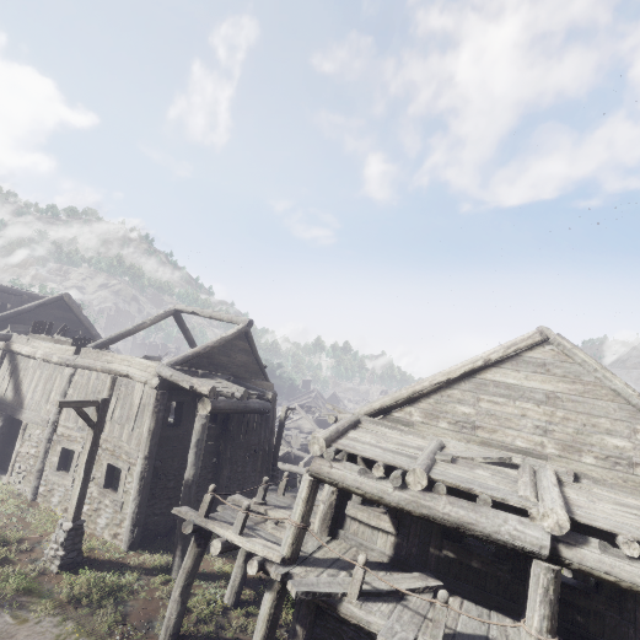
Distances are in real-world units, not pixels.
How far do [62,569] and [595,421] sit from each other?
46.1 ft

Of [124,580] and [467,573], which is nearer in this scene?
[467,573]

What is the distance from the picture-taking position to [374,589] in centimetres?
806

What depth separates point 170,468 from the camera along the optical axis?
14.2 m

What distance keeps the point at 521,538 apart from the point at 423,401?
4.12 m

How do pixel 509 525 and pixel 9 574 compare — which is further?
pixel 9 574

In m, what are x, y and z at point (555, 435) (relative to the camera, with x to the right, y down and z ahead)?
(5.27, 2.63, 9.34)

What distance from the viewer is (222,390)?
555 inches

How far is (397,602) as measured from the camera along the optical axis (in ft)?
26.0

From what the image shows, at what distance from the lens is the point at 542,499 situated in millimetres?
7373

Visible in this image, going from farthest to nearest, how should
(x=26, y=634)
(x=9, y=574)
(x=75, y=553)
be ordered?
1. (x=75, y=553)
2. (x=9, y=574)
3. (x=26, y=634)

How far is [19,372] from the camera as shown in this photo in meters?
16.3

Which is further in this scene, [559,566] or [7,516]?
[7,516]

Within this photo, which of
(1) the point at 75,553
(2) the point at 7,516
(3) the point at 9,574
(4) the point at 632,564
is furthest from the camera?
(2) the point at 7,516

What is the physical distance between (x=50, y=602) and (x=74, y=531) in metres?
1.98

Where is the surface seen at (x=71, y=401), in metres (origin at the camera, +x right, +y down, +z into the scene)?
(-6.90, 2.27, 10.40)

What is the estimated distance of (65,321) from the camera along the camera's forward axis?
24200mm

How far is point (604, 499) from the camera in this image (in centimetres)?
793

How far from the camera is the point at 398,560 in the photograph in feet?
31.2

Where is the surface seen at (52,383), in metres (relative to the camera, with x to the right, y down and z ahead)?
(-11.09, 2.67, 15.42)

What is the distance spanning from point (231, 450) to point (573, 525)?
13334 millimetres

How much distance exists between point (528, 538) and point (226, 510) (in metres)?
7.40

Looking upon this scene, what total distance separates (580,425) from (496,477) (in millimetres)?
2469
